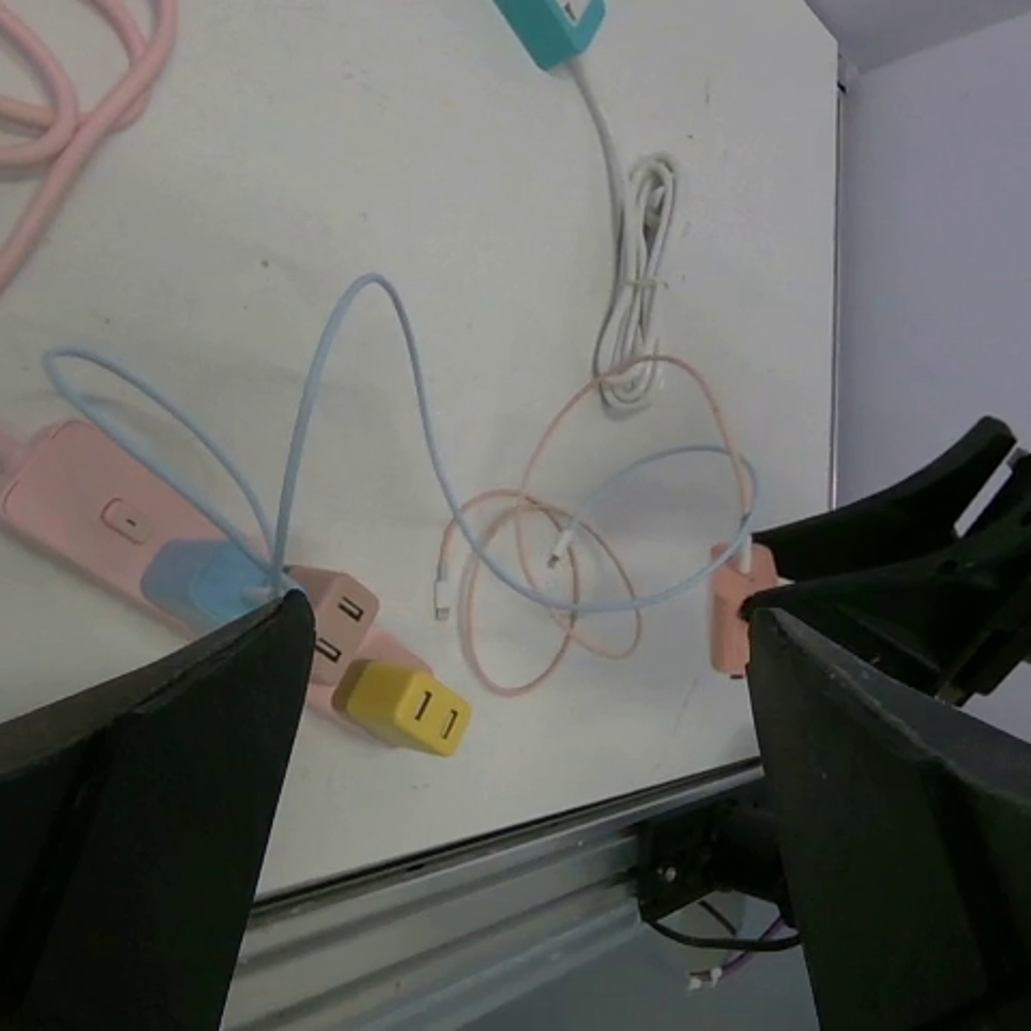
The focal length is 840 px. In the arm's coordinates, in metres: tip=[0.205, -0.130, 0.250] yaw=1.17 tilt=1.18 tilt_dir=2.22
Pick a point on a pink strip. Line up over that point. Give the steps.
Pink strip: at (91, 512)
Where the gripper would land: (40, 584)
Gap right in the picture: about 0.006 m
Gap up in the picture: about 0.026 m
Picture right, in the arm's axes = (cos(yaw), sin(yaw)) = (cos(1.17), sin(1.17)) = (0.390, 0.921)
Picture up, in the arm's axes = (-sin(yaw), cos(yaw)) = (-0.921, 0.390)
Move = gap right * picture right + gap up * picture up = 0.006 * (0.390, 0.921) + 0.026 * (-0.921, 0.390) = (-0.022, 0.016) m
New position = tip + move = (0.205, -0.130) + (-0.022, 0.016) = (0.183, -0.114) m
Distance to move = sqrt((-0.022)^2 + 0.016^2) = 0.027 m
Already lined up (within 0.02 m)? 0.027 >= 0.02, so no
